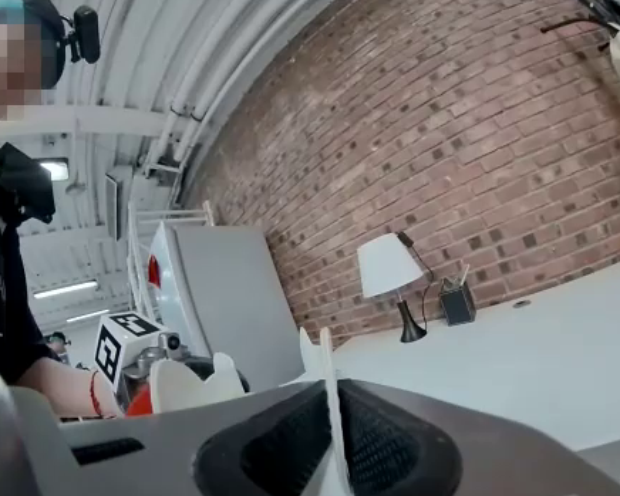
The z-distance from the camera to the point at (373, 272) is 66 centimeters.
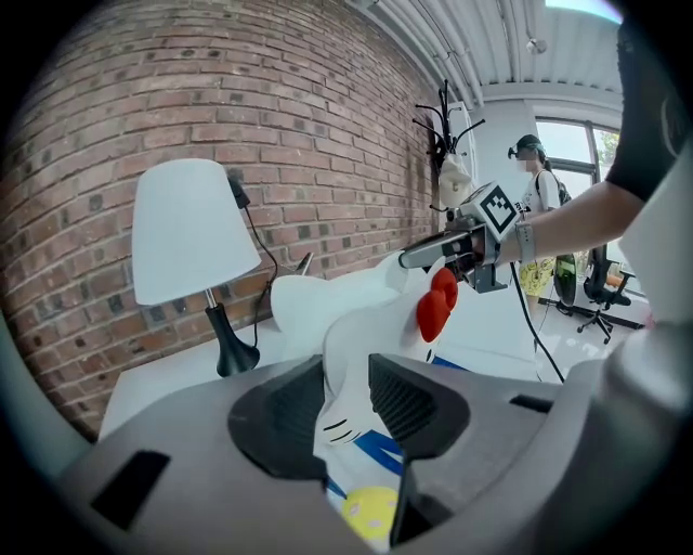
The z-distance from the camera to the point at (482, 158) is 139 centimeters.
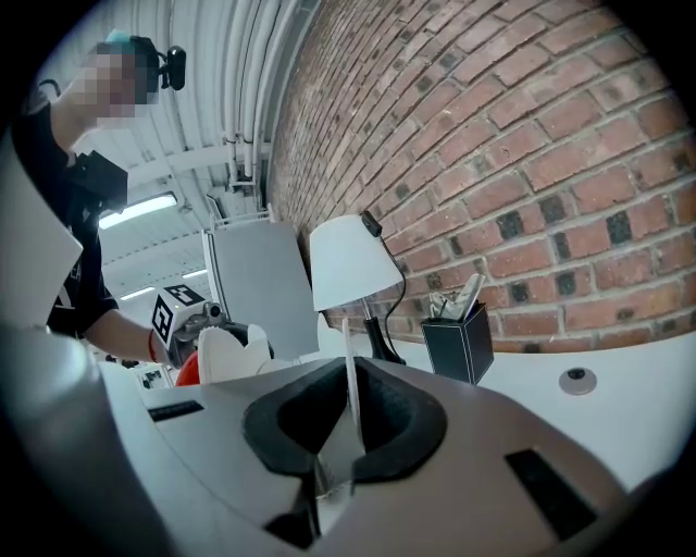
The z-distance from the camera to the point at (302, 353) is 90 centimeters.
